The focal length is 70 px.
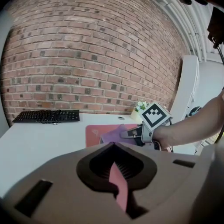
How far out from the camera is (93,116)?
1.557 ft

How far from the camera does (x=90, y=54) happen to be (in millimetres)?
335

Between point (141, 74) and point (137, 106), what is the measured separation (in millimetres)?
323

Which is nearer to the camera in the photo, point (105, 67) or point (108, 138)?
point (108, 138)

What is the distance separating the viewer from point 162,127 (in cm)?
15.4

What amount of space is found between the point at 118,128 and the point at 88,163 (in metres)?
0.237

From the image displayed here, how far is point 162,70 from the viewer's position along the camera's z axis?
0.596 m

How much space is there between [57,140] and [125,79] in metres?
0.581

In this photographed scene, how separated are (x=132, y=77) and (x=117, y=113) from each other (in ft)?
1.150

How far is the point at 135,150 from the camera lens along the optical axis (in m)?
0.077

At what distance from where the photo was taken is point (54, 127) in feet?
0.897

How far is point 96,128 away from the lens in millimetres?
351

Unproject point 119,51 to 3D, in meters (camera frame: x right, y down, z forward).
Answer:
(0.051, -0.450, 0.382)

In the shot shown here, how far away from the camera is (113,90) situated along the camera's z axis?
1.666 ft

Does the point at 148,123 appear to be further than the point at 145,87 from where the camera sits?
No

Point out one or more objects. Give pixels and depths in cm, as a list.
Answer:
- cloth [115,134]: 28.1 cm

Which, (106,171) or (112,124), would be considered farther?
(112,124)

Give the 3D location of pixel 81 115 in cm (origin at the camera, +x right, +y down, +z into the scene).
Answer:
(-22.0, 2.4, 44.8)
